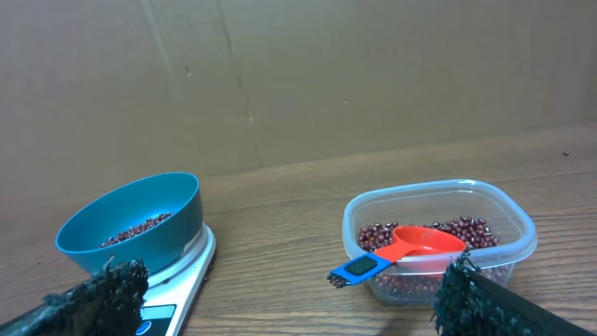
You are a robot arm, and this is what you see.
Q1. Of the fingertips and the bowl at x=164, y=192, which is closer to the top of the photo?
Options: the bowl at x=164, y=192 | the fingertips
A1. the bowl at x=164, y=192

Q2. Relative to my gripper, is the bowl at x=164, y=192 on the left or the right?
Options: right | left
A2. left

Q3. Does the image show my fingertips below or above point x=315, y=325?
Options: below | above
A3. above

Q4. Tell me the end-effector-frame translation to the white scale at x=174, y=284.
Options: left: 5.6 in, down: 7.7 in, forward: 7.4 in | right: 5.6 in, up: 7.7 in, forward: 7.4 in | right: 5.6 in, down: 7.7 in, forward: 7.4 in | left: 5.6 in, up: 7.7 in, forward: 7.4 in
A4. left: 5.6 in, down: 7.7 in, forward: 7.4 in

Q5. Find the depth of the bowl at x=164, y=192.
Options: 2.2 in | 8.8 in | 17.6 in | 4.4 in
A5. 17.6 in

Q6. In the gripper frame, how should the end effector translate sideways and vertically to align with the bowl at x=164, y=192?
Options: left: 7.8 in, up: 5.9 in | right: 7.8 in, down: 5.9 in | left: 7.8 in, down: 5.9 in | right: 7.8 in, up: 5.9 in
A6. left: 7.8 in, down: 5.9 in

